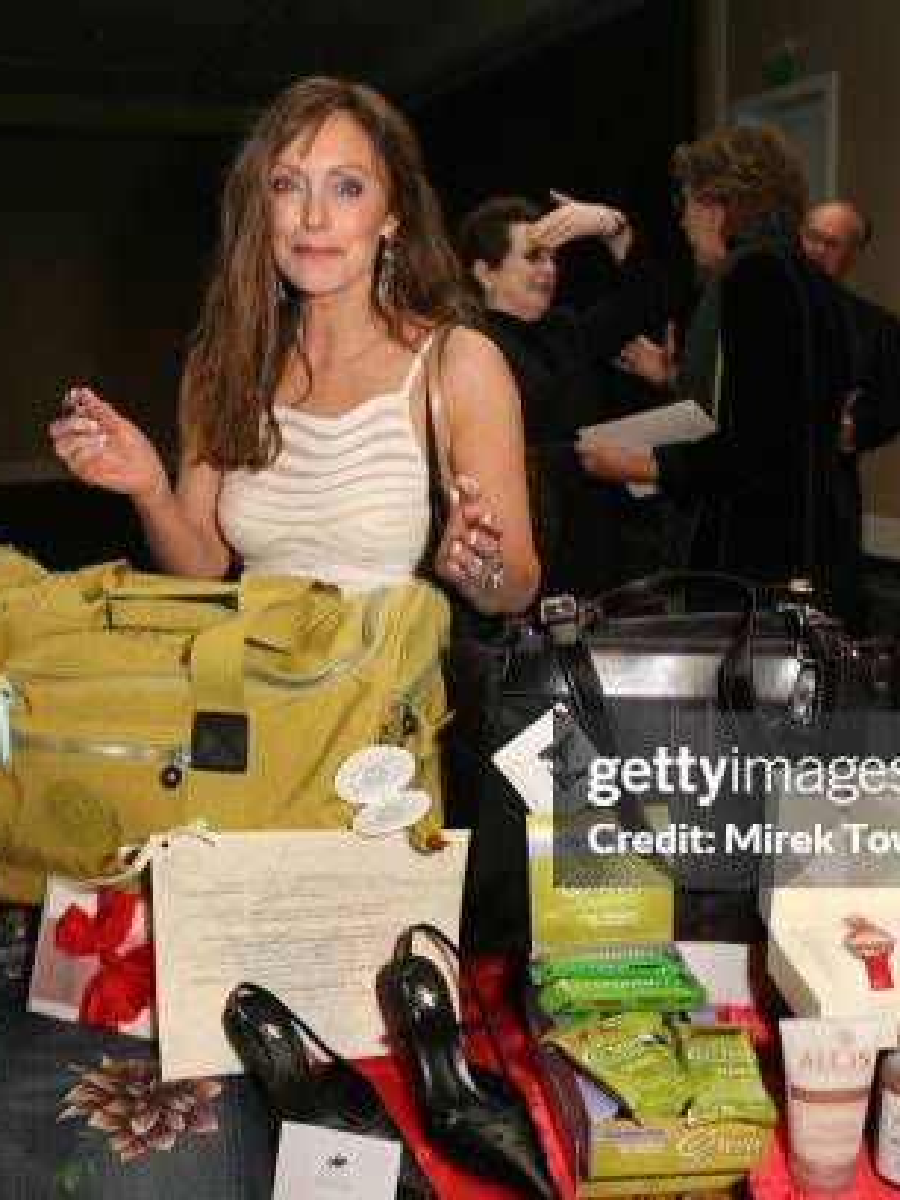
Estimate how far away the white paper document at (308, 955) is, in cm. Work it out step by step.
Opposite edges: (152, 940), (459, 940)
Actual size: about 23.7 cm
Size in pixels = 459 - 152 = 307 px
Focal length: about 1280 px
Distance = focal length * actual size / size in pixels = 1280 * 23.7 / 307 = 98.8 cm
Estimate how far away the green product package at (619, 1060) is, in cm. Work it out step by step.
Opposite edges: (572, 1023), (683, 1116)
Actual size: about 9.6 cm
Size in pixels = sqrt((683 - 572)^2 + (1116 - 1023)^2) = 145 px
Distance = focal length * actual size / size in pixels = 1280 * 9.6 / 145 = 84.7 cm
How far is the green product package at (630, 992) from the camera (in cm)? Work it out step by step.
Opposite edges: (535, 995), (704, 992)
Actual size: about 12.2 cm
Size in pixels = sqrt((704 - 535)^2 + (995 - 992)^2) = 169 px
Distance = focal length * actual size / size in pixels = 1280 * 12.2 / 169 = 92.4 cm
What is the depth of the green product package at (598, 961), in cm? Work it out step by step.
Opposite edges: (529, 969), (683, 959)
Actual size: about 11.6 cm
Size in pixels = sqrt((683 - 529)^2 + (969 - 959)^2) = 154 px
Distance = focal length * actual size / size in pixels = 1280 * 11.6 / 154 = 96.4 cm
